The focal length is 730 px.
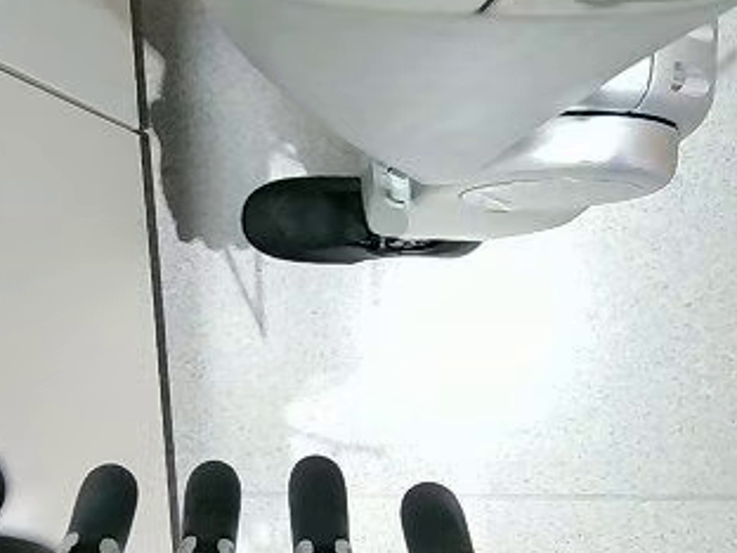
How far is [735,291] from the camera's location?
651 mm

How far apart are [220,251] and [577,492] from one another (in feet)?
1.185

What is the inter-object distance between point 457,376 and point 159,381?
0.251m

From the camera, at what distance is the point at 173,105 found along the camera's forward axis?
1.995 feet

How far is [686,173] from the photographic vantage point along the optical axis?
647 mm

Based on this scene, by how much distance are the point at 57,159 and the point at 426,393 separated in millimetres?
379

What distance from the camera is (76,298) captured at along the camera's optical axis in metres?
0.395

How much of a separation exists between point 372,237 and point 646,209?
0.714 ft

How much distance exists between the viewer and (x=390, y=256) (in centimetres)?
62.9

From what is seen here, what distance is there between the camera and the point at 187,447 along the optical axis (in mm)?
642

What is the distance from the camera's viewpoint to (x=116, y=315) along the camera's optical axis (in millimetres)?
467

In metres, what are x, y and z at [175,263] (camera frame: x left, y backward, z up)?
(0.166, -0.626, 0.012)

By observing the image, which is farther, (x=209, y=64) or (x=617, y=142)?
(x=209, y=64)

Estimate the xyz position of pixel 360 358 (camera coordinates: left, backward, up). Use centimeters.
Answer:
(0.8, -64.2, -7.0)

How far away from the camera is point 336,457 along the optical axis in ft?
2.118

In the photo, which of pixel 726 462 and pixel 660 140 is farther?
pixel 726 462

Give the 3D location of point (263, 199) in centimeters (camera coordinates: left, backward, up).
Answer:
(8.4, -58.9, 6.1)

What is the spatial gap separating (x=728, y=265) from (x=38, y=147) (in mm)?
530

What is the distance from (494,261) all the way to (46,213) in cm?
38.8

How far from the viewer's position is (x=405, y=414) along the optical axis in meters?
0.646
